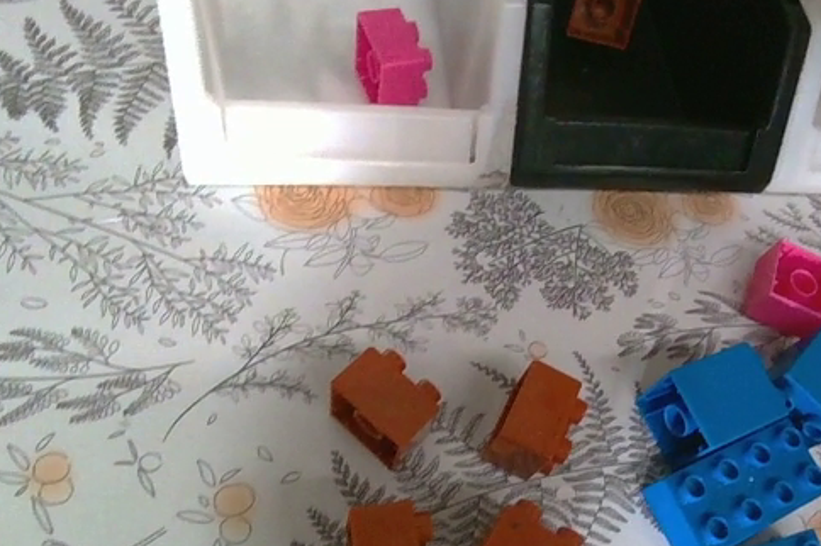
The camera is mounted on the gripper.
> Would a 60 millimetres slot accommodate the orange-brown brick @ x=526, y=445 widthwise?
yep
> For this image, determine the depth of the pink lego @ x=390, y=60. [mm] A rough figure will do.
270
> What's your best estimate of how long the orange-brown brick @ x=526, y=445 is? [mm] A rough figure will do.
40
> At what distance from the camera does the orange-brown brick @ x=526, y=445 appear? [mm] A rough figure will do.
217
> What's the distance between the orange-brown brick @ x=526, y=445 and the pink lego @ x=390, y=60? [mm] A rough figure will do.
169
